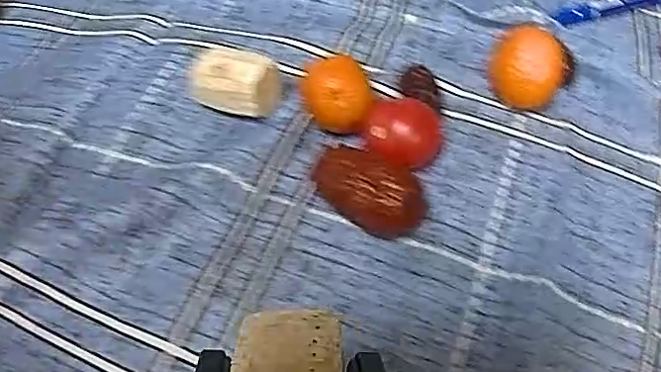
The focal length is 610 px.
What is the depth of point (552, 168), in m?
0.231
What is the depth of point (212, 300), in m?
0.204
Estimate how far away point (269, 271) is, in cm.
21.0
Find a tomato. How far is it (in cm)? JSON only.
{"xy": [404, 129], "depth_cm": 21.7}
